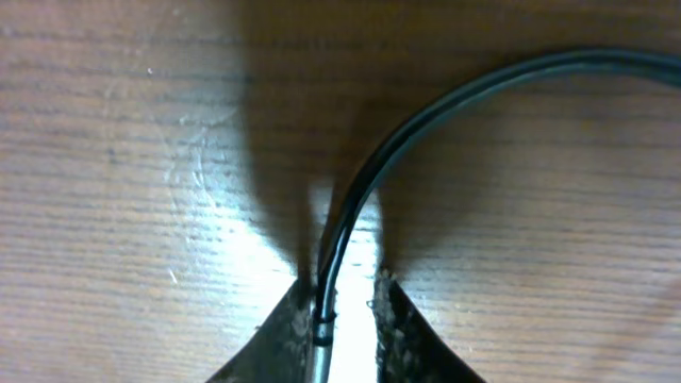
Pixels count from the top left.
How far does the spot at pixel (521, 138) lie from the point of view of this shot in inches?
Around 2.9 inches.
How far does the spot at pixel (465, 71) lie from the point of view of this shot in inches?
Around 2.7 inches.
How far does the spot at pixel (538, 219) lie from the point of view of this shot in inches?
Around 3.3 inches.
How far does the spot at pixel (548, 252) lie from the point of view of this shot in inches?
Around 3.5 inches.
